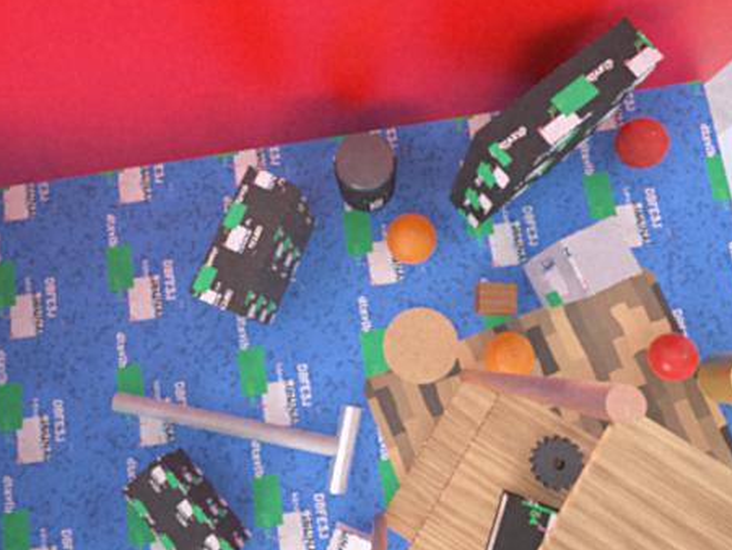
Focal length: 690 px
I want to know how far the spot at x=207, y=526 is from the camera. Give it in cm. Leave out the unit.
83

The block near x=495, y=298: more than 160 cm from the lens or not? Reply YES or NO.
NO.

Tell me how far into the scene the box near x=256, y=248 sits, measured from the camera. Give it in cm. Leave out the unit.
76

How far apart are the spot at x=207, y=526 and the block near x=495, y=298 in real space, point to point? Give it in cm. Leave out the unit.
45

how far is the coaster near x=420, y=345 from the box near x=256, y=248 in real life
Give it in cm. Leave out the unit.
30

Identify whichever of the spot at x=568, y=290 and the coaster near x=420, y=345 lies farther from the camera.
coaster near x=420, y=345

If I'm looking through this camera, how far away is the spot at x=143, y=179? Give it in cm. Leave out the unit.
99

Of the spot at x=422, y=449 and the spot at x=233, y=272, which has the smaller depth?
spot at x=233, y=272

